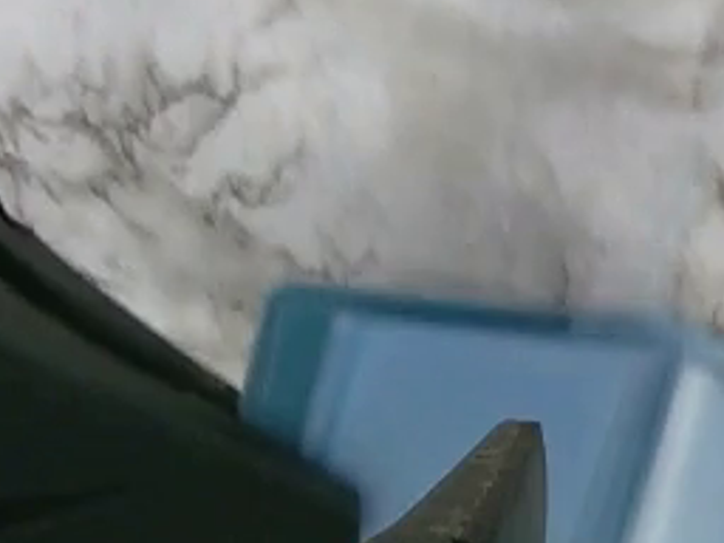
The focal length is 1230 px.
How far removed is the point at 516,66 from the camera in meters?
0.271

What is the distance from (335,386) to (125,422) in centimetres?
3.6

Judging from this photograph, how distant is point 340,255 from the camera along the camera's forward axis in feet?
0.994

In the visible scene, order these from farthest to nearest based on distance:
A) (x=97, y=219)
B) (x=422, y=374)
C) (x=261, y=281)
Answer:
(x=97, y=219)
(x=261, y=281)
(x=422, y=374)

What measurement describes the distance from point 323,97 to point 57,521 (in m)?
0.126

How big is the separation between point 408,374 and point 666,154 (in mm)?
73

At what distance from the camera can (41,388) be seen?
20.3cm

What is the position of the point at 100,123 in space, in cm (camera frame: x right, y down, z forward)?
(-6.4, -3.8, 34.8)

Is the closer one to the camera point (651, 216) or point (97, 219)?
point (651, 216)

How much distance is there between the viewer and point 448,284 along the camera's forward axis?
0.285 metres

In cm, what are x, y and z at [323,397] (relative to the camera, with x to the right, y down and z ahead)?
(-0.6, 2.2, 22.6)

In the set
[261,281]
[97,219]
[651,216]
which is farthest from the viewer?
[97,219]

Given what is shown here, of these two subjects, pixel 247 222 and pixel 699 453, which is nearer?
pixel 699 453

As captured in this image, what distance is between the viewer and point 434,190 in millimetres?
286

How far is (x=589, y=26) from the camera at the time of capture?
0.260 meters

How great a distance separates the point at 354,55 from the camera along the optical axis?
29.7 cm

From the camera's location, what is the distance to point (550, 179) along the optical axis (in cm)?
26.7

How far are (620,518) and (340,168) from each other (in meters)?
0.110

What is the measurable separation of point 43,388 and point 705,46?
0.138m

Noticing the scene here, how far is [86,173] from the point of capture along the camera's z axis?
0.352m

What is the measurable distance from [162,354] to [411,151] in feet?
0.286

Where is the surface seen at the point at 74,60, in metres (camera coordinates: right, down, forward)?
(-0.071, -0.055, 0.353)
